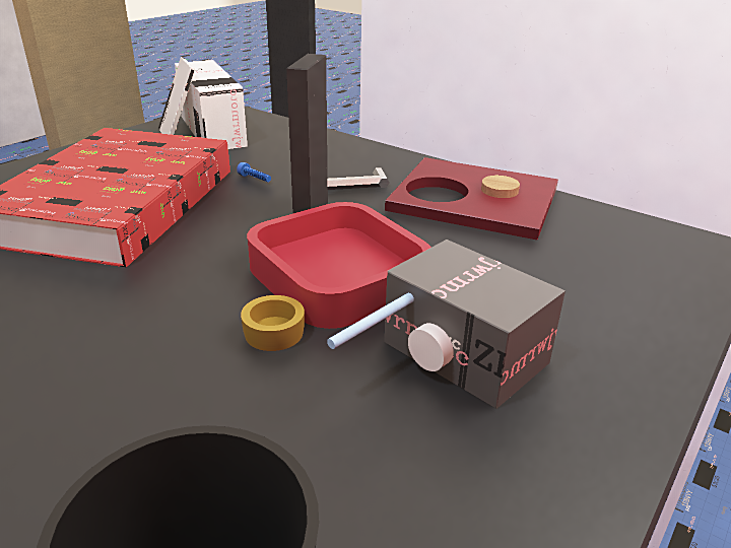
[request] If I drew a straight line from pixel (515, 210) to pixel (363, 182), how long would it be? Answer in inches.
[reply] 5.1
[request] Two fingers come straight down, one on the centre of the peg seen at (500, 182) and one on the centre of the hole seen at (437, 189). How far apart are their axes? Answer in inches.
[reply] 2.0
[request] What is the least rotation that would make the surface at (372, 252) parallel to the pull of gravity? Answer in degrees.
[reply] 90
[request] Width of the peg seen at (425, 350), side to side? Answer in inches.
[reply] 0.9
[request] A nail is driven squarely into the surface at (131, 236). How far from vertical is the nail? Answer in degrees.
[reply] 90
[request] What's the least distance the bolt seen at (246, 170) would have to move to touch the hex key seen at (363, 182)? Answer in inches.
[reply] 1.6
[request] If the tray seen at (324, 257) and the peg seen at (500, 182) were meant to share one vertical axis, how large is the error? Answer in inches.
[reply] 6.8
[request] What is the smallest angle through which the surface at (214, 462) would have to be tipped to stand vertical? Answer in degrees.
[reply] 7
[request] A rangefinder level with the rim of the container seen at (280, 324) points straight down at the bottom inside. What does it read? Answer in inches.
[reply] 0.5
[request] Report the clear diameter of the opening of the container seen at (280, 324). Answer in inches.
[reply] 1.0
